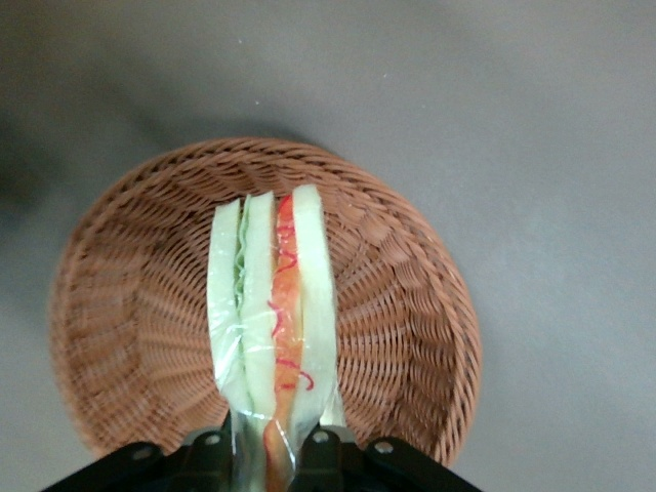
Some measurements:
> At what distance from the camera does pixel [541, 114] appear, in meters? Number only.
0.261
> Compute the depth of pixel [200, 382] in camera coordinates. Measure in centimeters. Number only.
31.2
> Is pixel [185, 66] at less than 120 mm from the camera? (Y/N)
N
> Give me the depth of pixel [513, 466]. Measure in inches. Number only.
12.4
